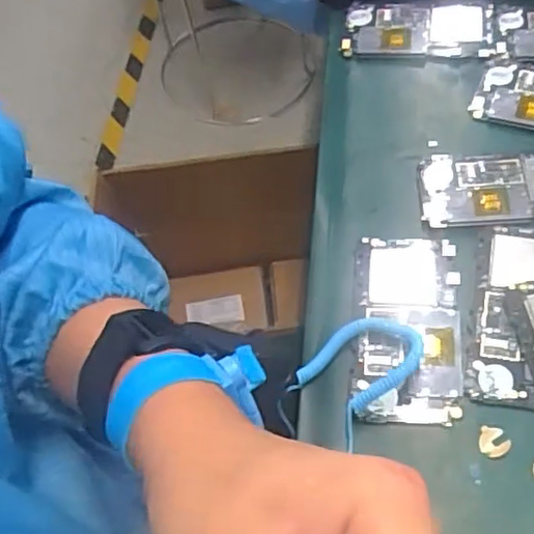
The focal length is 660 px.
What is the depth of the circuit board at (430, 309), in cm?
41.2
